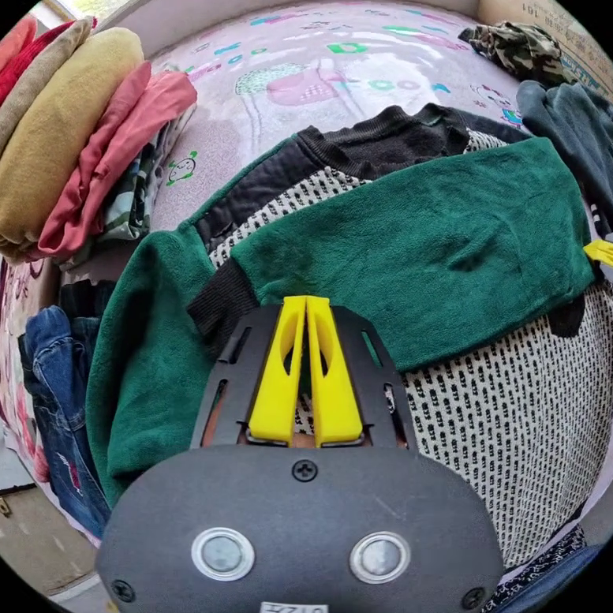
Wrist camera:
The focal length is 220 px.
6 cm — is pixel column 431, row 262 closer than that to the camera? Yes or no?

No

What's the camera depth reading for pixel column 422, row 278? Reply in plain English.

Somewhere near 14.3 cm.

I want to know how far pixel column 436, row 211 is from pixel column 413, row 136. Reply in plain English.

The distance is about 13.3 cm.

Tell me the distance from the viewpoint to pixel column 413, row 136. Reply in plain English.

19.7 cm, roughly.

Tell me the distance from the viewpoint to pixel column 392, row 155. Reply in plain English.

Depth: 20.0 cm.

